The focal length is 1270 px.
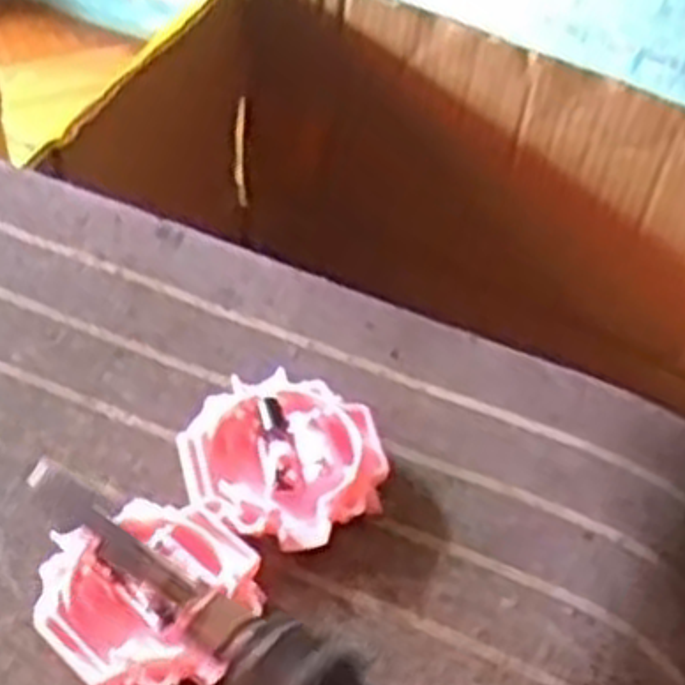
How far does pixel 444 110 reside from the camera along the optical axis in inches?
32.98

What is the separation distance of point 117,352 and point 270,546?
8.6 centimetres

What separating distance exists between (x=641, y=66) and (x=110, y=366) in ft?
3.547

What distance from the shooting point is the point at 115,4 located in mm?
1564

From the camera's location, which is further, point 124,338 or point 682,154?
point 682,154

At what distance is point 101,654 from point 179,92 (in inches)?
26.50

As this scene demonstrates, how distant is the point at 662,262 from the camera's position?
2.747 ft

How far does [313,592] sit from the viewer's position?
1.059 feet

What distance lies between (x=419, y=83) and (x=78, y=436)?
53.3 centimetres

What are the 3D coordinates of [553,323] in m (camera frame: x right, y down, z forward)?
(0.150, -0.012, 0.924)

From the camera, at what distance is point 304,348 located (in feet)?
1.250

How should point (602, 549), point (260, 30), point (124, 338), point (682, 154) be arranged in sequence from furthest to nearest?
point (260, 30), point (682, 154), point (124, 338), point (602, 549)

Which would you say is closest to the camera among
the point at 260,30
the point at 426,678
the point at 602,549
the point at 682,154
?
the point at 426,678

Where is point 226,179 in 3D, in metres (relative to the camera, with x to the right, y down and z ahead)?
(-0.086, -0.119, 0.950)

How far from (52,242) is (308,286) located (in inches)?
3.28

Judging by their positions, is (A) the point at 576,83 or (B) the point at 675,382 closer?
(A) the point at 576,83

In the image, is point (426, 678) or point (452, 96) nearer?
point (426, 678)

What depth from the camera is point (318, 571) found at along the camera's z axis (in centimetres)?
32.7

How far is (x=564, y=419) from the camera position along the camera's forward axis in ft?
1.206

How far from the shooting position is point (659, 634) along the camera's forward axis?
13.00 inches

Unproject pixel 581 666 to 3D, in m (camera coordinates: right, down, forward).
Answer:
(0.060, 0.081, 0.315)

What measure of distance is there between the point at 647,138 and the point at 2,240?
19.00 inches

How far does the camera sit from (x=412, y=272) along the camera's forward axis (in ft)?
3.099
